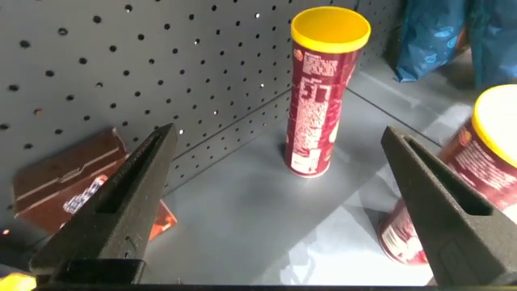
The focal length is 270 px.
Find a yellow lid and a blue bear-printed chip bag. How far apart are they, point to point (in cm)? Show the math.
Yellow lid: at (331, 29), depth: about 24.1 cm
Blue bear-printed chip bag: at (435, 21), depth: about 40.8 cm
Difference across the image: about 22.7 cm
Depth difference = 40.8 - 24.1 = 16.7 cm
Distance = sqrt(difference across the image^2 + depth difference^2) = sqrt(22.7^2 + 16.7^2) = 28.2 cm
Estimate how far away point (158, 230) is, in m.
0.331
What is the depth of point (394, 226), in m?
0.288
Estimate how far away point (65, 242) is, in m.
0.067
